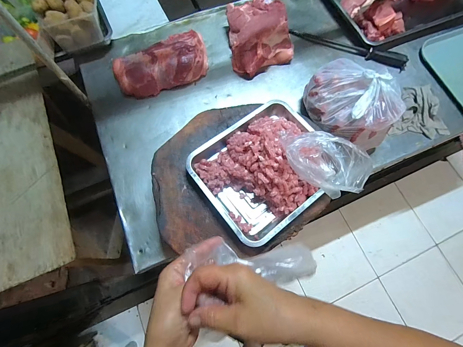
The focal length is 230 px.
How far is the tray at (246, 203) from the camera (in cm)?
50.7
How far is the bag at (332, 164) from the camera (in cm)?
45.4
